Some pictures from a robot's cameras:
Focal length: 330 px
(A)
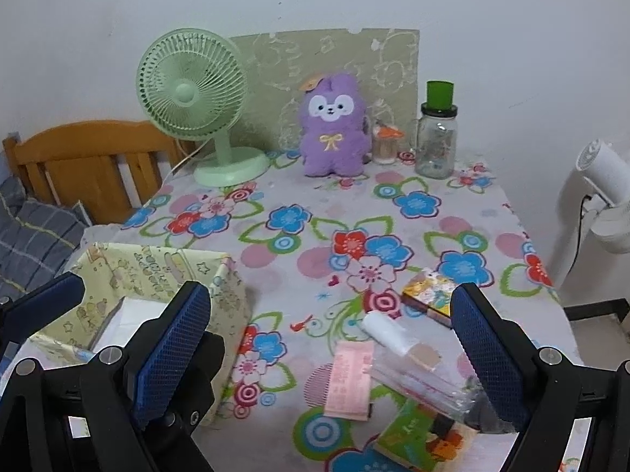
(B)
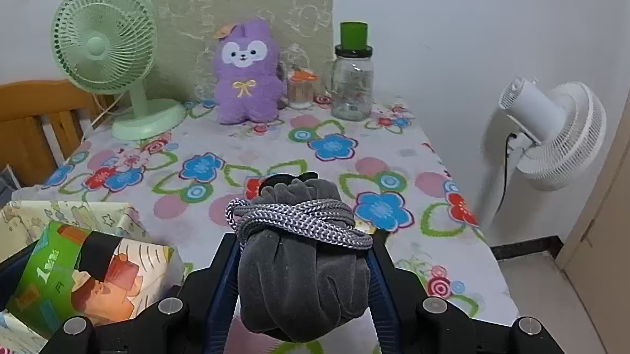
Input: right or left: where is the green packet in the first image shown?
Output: right
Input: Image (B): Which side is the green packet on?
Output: left
